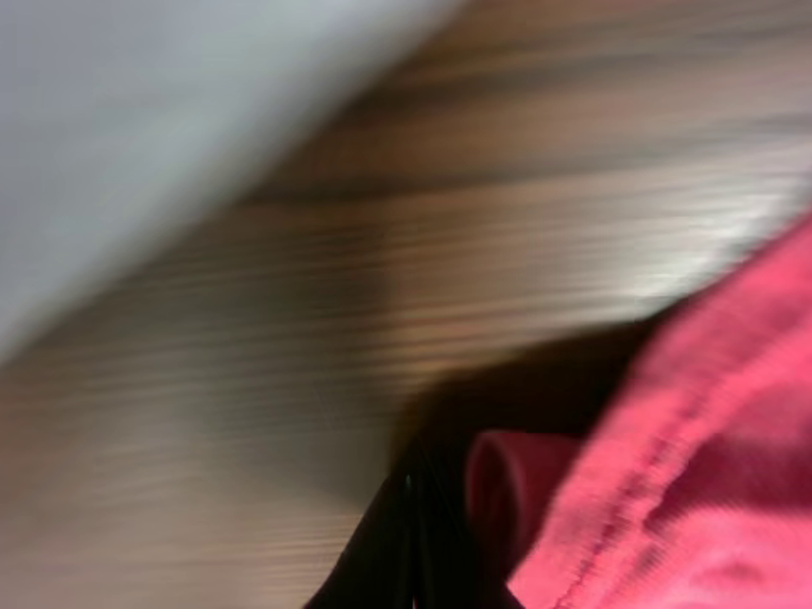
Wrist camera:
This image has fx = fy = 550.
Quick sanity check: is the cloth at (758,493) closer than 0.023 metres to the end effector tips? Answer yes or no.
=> No.
